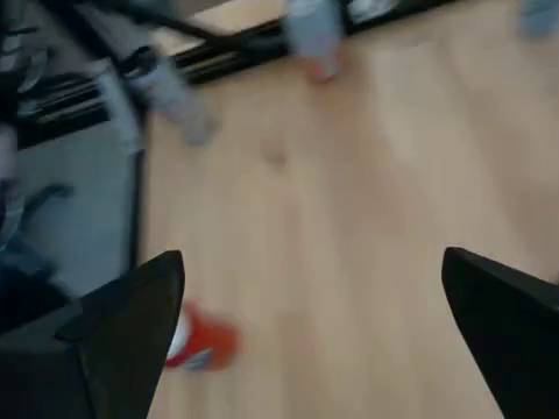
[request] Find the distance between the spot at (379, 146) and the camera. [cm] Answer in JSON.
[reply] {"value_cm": 50.9}
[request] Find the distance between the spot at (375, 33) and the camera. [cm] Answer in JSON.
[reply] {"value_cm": 59.5}
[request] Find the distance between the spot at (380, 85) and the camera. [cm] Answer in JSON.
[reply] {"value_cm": 55.0}
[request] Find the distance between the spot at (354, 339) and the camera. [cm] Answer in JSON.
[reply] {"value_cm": 41.9}
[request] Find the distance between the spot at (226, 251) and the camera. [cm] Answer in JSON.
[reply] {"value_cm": 51.0}
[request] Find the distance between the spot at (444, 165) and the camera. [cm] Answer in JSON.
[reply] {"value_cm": 47.1}
